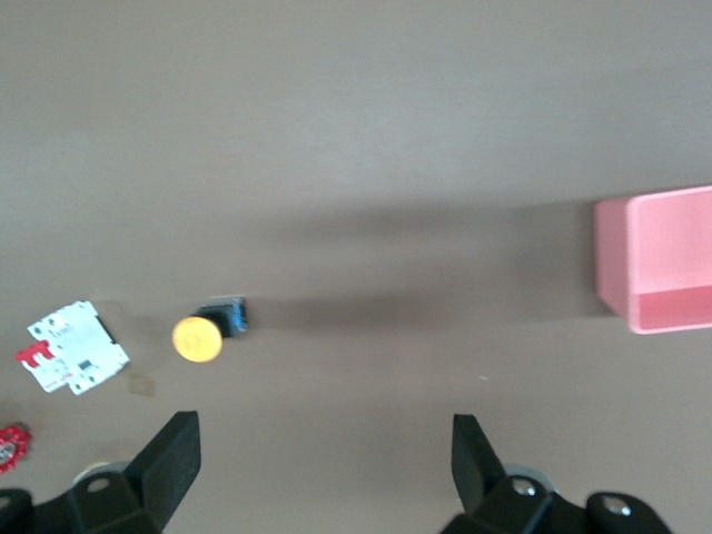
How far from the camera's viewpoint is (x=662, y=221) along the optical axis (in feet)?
1.257

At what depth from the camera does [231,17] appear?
367 mm

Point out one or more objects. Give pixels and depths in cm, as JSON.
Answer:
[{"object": "yellow button", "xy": [199, 339], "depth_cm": 34.9}]

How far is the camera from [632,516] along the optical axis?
3.63 inches

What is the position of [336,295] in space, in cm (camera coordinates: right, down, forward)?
(-2.1, 2.6, 41.5)

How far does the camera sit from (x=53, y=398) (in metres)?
0.456

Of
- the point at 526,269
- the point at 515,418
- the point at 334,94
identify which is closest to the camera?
the point at 334,94

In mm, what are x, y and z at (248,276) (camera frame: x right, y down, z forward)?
(-106, 7, 415)

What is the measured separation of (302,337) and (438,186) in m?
0.195

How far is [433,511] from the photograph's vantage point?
45.9 centimetres

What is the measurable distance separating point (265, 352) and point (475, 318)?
209 mm

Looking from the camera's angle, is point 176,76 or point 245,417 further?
point 245,417

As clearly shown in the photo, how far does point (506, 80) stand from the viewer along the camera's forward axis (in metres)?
0.365

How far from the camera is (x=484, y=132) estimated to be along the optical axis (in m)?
0.376

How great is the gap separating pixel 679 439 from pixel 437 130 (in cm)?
38.9

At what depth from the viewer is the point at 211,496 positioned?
471 mm

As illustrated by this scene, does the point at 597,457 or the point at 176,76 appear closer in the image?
the point at 176,76

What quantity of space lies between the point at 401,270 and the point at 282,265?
0.371 feet
